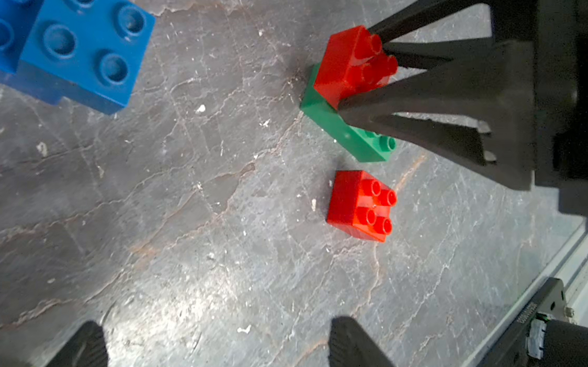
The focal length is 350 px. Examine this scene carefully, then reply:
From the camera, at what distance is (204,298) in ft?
0.535

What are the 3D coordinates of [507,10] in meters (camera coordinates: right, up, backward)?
(0.082, 0.065, -0.156)

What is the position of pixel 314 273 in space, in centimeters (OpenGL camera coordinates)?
(0.9, -4.7, -21.6)

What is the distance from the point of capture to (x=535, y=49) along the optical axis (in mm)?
124

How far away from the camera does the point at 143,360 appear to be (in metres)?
0.142

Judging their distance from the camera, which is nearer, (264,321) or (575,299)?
(264,321)

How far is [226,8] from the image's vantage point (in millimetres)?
171

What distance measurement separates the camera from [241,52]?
0.179 m

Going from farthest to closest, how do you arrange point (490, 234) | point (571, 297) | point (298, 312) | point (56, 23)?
1. point (571, 297)
2. point (490, 234)
3. point (298, 312)
4. point (56, 23)

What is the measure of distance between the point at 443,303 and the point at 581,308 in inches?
13.24

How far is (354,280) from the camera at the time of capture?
241 millimetres

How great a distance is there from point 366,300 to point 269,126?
0.127 meters

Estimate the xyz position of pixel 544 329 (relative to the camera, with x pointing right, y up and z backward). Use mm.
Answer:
(224, -123, -405)

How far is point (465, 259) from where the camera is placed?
0.349 metres

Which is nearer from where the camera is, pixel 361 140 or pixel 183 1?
pixel 183 1

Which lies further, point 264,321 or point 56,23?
point 264,321

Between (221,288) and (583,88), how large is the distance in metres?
0.148

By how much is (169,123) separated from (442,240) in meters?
0.250

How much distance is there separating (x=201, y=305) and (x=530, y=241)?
1.354 feet

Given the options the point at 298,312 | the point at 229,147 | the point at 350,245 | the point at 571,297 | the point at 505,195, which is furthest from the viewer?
the point at 571,297

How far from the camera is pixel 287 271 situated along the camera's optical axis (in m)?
0.201

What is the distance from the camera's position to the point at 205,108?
16.3 cm

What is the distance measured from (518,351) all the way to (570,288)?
200 mm
